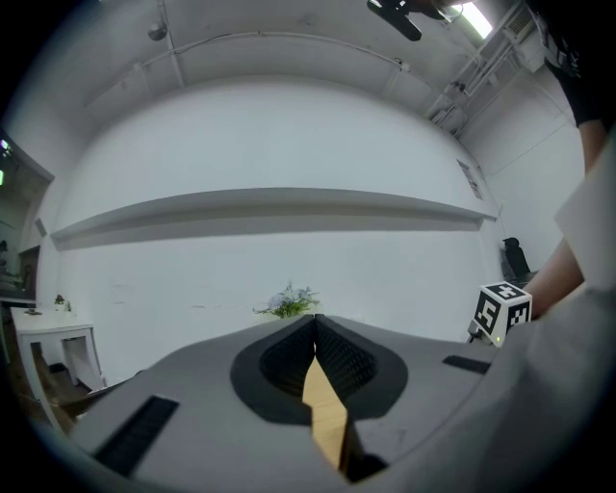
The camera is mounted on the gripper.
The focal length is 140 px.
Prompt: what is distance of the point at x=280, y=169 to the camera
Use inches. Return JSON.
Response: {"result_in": 24.9}

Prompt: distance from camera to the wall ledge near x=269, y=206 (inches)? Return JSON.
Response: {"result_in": 29.3}

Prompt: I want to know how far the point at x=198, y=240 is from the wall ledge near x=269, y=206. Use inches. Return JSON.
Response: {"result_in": 16.2}

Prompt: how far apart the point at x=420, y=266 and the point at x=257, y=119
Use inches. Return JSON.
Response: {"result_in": 55.8}

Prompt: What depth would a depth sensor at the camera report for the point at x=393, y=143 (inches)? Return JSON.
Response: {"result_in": 34.9}

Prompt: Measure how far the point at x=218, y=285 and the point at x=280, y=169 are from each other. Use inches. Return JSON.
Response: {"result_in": 24.1}

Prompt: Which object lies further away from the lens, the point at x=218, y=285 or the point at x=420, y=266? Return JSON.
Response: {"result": "point at x=420, y=266"}

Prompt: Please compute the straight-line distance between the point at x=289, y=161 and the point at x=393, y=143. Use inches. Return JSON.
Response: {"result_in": 33.4}

